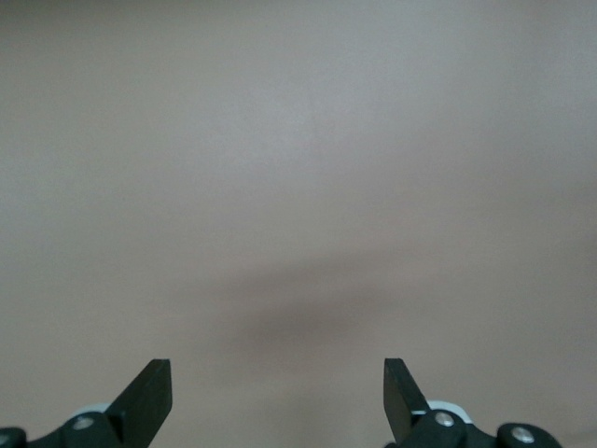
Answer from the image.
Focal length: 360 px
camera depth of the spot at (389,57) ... 54.7 cm
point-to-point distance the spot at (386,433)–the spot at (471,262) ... 32.8 cm
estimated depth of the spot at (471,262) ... 58.7 cm
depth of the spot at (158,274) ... 58.8 cm
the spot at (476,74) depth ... 55.1 cm
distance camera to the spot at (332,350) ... 60.5 cm
